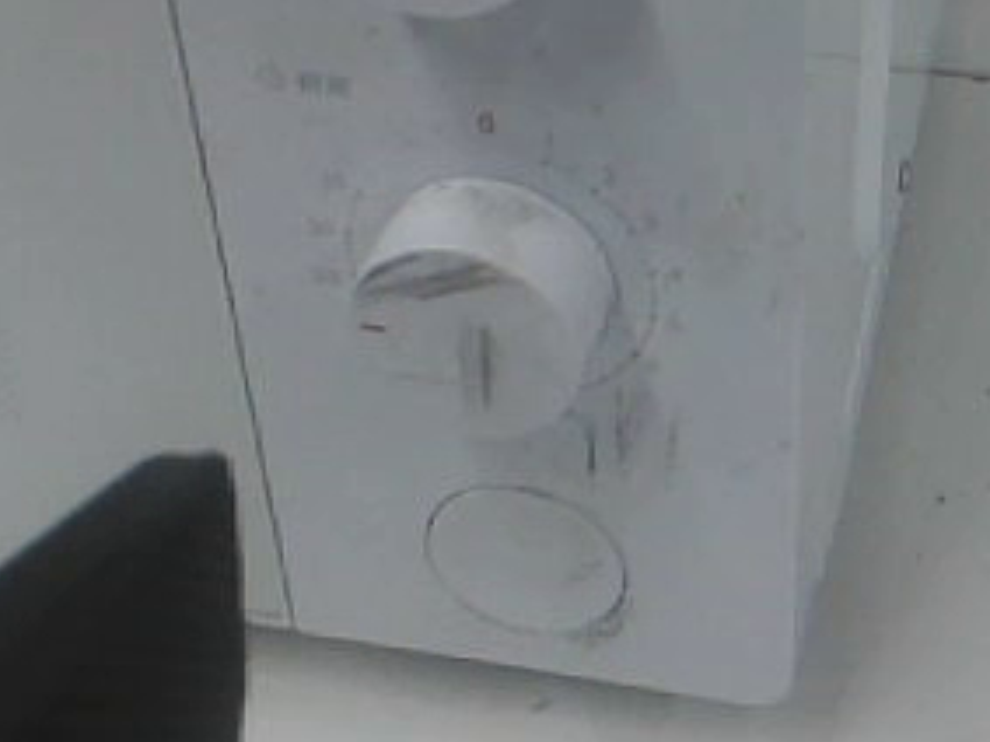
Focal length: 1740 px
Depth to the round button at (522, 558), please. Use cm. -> Maybe 30.3 centimetres.
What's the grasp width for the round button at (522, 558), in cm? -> Close to 3.6 centimetres.
